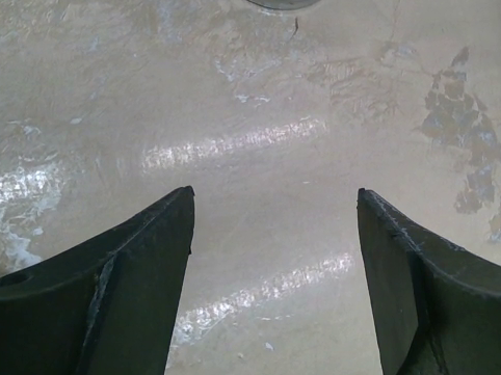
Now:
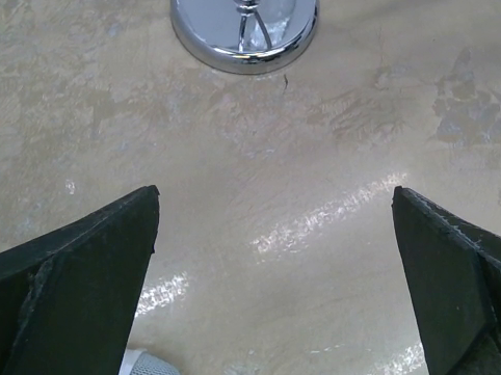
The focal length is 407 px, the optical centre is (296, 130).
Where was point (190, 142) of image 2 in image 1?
[178, 65]
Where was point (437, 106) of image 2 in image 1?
[428, 98]
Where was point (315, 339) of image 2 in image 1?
[269, 306]
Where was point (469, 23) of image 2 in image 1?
[475, 23]
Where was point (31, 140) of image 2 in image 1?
out of view
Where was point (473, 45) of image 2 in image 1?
[473, 47]
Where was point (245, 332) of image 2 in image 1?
[200, 290]
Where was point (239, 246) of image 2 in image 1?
[211, 198]
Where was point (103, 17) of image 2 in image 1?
out of view
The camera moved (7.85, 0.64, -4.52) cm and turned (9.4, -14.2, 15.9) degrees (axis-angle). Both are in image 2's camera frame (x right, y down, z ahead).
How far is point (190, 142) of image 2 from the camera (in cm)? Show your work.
Match in image 1: (178, 65)
Lens distortion: small
Corrected for the turn = (178, 65) rotated by (-9.4, 14.2, -15.9) degrees = (278, 153)
Disparity in x = 278 - 190 = 88 px
Pixels from centre = 278 - 296 = -18 px
Depth = (focal length * move right - pixels from centre * move ahead) / disparity = (407 * 7.85 - (-18) * (-4.52)) / 88 = (3194.95 - 81.36) / 88 = 3113.59 / 88 = 35.4 cm
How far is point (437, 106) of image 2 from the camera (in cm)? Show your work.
Match in image 1: (428, 98)
Lens distortion: small
Corrected for the turn = (428, 98) rotated by (-9.4, 14.2, -15.9) degrees = (543, 111)
Disparity in x = 543 - 437 = 106 px
Pixels from centre = 543 - 296 = 247 px
Depth = (focal length * move right - pixels from centre * move ahead) / disparity = (407 * 7.85 - 247 * (-4.52)) / 106 = (3194.95 - (-1116.44)) / 106 = 4311.39 / 106 = 40.7 cm
